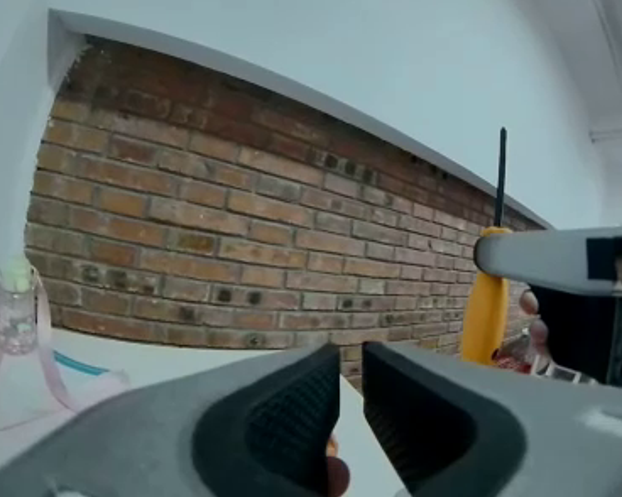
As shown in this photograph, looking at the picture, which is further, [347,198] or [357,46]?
[347,198]

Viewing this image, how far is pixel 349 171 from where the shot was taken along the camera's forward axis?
28.86 inches

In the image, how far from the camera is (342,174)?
727 millimetres

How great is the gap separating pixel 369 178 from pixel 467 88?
1.711 feet

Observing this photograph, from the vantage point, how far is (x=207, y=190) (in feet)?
1.951

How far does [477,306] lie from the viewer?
5.23 inches

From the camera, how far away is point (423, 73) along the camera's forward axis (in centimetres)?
61.3

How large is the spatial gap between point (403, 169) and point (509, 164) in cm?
57.8

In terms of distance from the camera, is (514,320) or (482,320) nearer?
(482,320)

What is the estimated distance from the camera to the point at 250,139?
61.2cm

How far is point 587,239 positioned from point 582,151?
123.03 inches

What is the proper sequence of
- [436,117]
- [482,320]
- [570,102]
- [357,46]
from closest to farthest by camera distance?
[482,320], [357,46], [436,117], [570,102]

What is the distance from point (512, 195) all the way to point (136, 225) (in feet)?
4.555

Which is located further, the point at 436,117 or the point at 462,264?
the point at 462,264

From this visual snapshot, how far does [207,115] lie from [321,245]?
18.01 inches

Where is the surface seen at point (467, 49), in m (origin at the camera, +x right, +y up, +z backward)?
(0.577, 0.760, -0.685)

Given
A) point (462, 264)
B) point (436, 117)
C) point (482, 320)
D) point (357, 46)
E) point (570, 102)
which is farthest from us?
point (570, 102)

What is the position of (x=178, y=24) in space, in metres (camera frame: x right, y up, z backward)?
(-0.274, 0.416, -0.366)

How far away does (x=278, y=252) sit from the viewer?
0.687 m

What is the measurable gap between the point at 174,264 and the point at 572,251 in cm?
67.7

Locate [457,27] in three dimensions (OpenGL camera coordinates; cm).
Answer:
(52.4, 83.1, -65.0)

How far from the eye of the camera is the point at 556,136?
3.869ft

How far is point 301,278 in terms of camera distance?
2.382 ft
